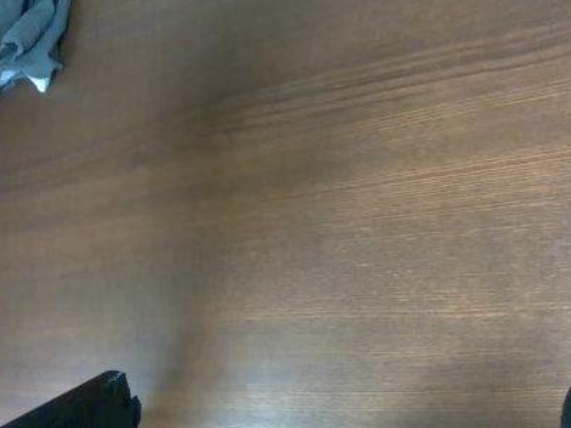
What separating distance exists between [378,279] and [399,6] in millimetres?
229

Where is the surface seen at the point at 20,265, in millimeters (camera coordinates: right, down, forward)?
(-311, 62, 594)

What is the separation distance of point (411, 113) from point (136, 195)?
30.0 cm

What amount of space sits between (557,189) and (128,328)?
41.6cm

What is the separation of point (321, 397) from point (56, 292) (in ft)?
1.124

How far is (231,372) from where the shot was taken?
1.373ft

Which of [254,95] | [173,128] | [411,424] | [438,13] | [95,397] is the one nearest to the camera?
[95,397]

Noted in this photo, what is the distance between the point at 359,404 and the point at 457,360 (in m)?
0.085

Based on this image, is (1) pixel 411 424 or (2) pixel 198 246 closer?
(1) pixel 411 424

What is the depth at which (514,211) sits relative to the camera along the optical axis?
313 millimetres

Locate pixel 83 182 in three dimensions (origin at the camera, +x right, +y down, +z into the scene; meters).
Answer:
(-0.224, -0.035, 0.558)

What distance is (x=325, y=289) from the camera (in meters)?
0.382

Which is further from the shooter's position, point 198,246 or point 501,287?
point 198,246

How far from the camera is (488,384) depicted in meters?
0.305

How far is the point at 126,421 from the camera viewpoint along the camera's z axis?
0.320 feet

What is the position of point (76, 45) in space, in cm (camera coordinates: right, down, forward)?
(-24.9, -20.4, 60.2)

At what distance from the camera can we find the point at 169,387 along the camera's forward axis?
45.2 centimetres

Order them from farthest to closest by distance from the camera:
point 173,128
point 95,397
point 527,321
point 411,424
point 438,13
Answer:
point 173,128 > point 438,13 > point 411,424 > point 527,321 > point 95,397

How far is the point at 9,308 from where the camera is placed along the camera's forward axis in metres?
0.593

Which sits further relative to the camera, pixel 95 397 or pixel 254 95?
pixel 254 95

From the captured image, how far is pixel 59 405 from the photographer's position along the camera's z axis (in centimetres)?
8.0

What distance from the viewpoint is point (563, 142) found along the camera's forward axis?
30.2 cm

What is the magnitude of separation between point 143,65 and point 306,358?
364mm
